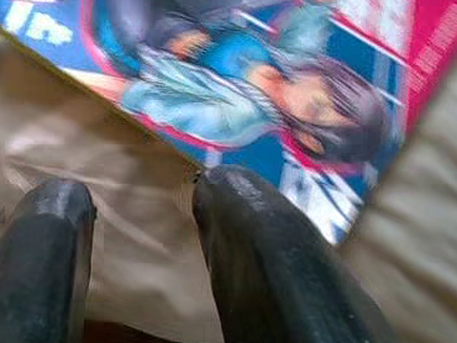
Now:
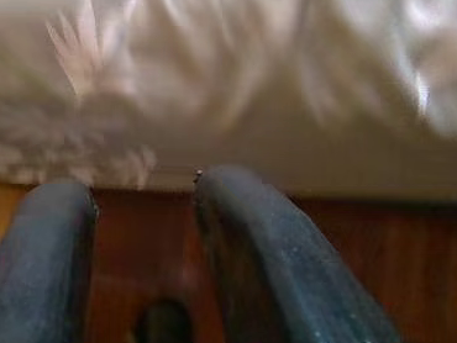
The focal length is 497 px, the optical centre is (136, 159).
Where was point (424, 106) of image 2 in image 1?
out of view
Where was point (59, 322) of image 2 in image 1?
on the gripper
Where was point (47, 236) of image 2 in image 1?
on the gripper
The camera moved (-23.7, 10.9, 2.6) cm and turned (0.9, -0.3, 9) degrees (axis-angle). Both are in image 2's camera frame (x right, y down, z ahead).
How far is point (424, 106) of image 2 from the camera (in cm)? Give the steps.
Same point in image 1: out of view, so can't triangulate
Depth ≈ 27.7 cm
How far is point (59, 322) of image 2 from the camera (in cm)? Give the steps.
Same point in image 1: it moves with the camera, so can't triangulate
Depth ≈ 6.0 cm
